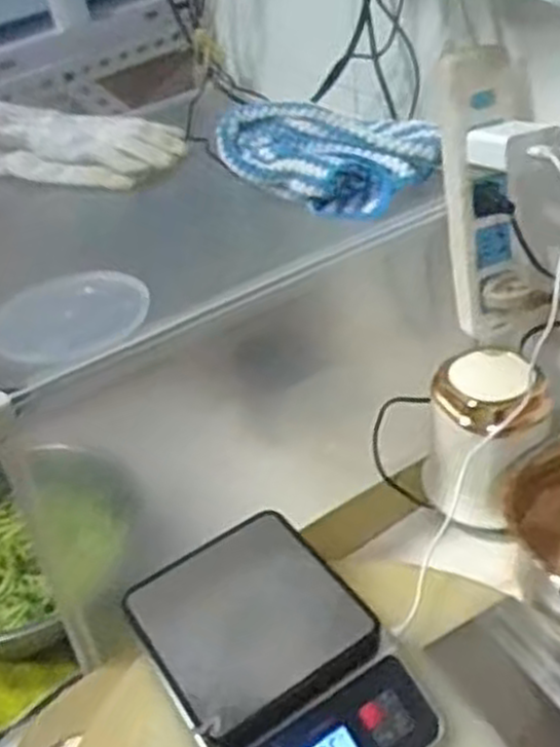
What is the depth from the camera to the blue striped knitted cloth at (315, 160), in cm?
73.1
